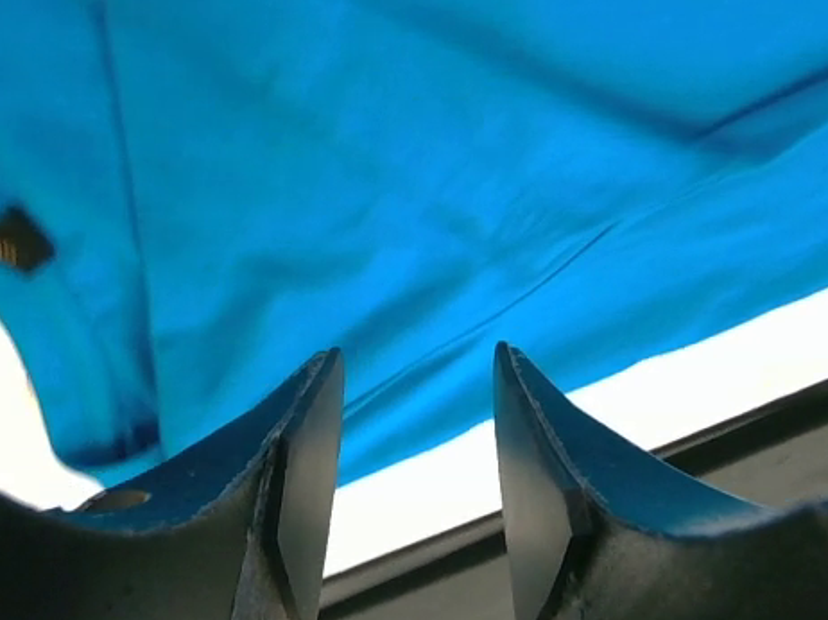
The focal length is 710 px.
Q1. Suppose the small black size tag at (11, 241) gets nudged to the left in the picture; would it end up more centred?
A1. no

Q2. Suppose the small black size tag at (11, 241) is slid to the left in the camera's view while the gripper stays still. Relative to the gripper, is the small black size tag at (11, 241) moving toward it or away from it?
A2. away from it

